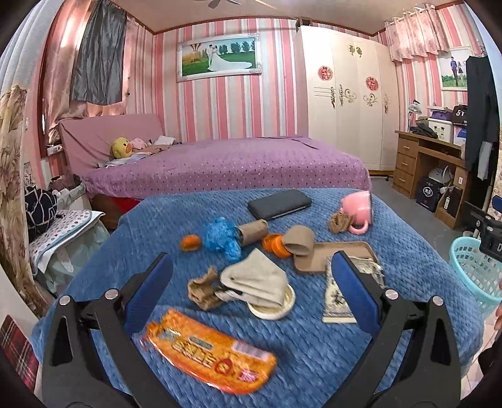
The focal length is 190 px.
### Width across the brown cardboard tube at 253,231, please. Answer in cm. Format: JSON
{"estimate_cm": 3.5}

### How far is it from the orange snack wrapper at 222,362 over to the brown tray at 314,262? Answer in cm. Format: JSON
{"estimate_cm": 20.9}

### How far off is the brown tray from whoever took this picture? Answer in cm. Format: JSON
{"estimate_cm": 29.3}

